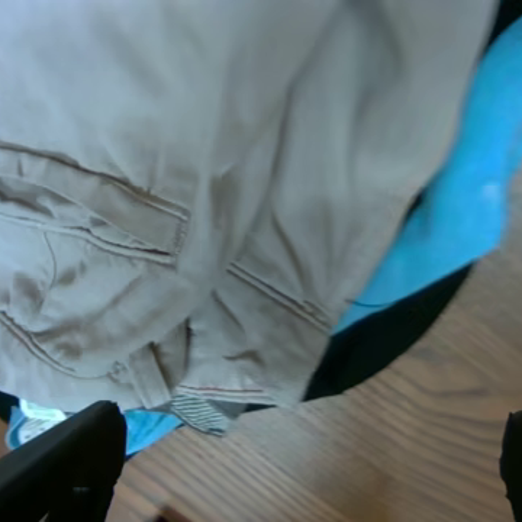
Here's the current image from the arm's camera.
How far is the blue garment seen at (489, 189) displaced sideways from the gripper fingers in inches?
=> right by 2.8
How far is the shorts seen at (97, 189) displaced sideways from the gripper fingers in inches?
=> left by 3.2
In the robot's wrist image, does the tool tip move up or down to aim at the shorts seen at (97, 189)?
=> up
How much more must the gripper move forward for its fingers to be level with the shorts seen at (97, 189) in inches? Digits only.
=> 3.9
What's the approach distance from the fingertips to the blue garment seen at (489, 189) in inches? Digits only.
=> 4.7
